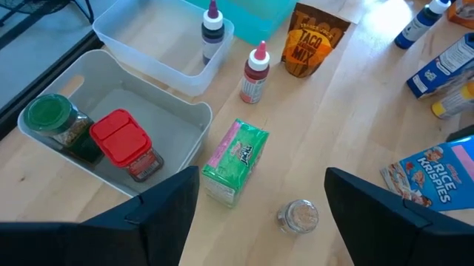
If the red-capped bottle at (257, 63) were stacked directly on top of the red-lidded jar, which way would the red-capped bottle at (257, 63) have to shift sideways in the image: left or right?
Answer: left
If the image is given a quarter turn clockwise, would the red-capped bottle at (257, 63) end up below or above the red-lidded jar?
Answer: below
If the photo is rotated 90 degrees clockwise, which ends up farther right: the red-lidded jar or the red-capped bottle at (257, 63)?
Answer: the red-capped bottle
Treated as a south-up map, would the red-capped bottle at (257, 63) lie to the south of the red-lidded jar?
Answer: yes
